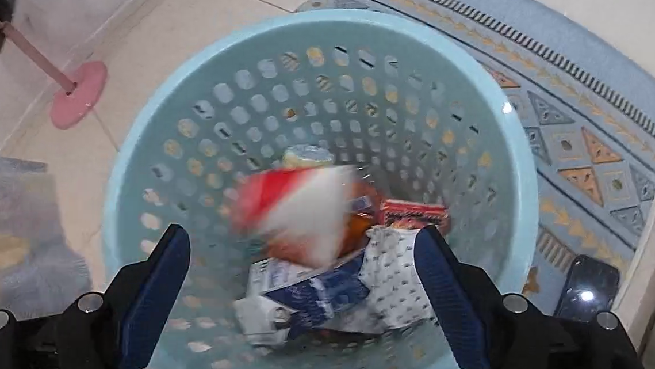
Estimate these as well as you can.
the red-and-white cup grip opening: 3.4 inches
